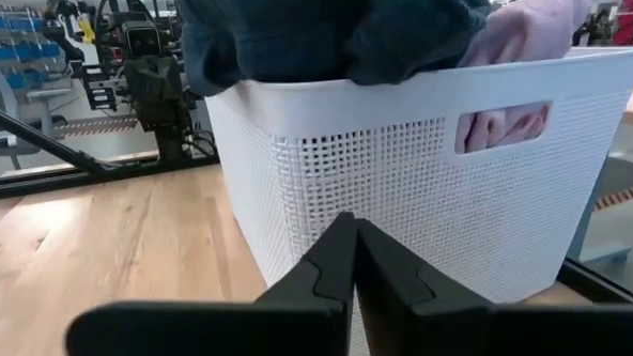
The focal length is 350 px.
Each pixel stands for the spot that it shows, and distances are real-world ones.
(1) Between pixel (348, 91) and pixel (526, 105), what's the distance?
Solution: Approximately 12.8 cm
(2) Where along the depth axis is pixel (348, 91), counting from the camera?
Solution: Approximately 16.1 cm
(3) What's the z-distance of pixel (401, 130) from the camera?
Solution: Approximately 18.4 cm
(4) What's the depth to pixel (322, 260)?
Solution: Approximately 7.4 cm
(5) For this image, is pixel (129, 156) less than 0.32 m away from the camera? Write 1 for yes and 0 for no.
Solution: 0
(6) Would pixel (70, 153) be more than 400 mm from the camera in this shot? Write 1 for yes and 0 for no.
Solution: 1
